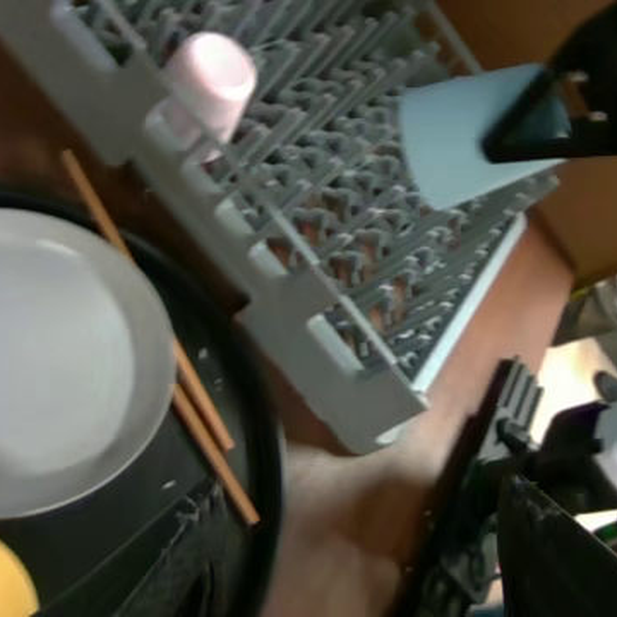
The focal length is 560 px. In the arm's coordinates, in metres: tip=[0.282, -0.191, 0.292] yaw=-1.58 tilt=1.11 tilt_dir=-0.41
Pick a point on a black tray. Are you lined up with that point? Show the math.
Black tray: pixel (84, 545)
Going straight down, the gripper lands at: (21, 580)
Error right in the image ≈ 0.029 m
Error up in the image ≈ 0.020 m
Image right, in the arm's axes = (cos(yaw), sin(yaw)) = (cos(-1.58), sin(-1.58)) = (-0.009, -1.000)
Image up, in the arm's axes = (-sin(yaw), cos(yaw)) = (1.000, -0.009)
Move = error right × image right + error up × image up = 0.029 × (-0.009, -1.000) + 0.020 × (1.000, -0.009) = (0.020, -0.029) m
Target = tip + move = (0.282, -0.191) + (0.020, -0.029) = (0.302, -0.220) m
Length of the move = √(0.020² + (-0.029)²) = 0.035 m
Lined up (within 0.02 m)? 0.035 ≥ 0.02, so no
